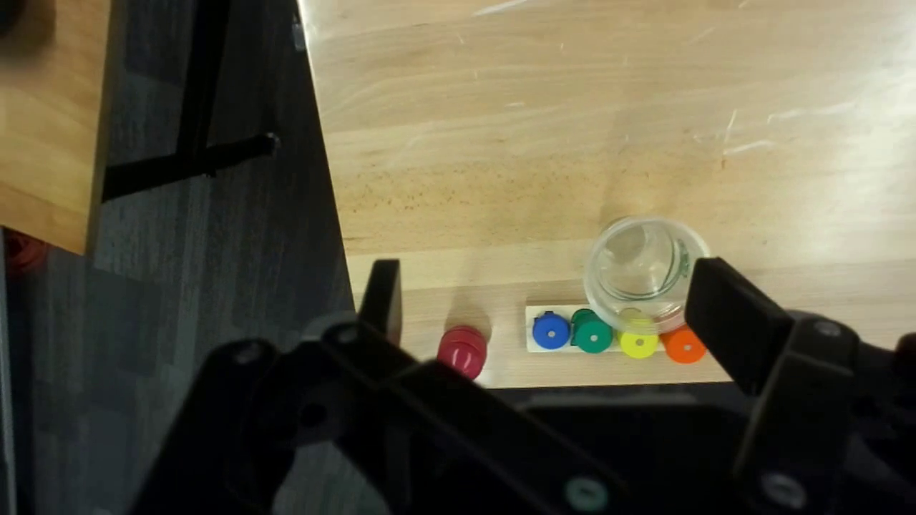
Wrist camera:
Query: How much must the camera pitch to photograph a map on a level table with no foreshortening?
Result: Roughly 20 degrees
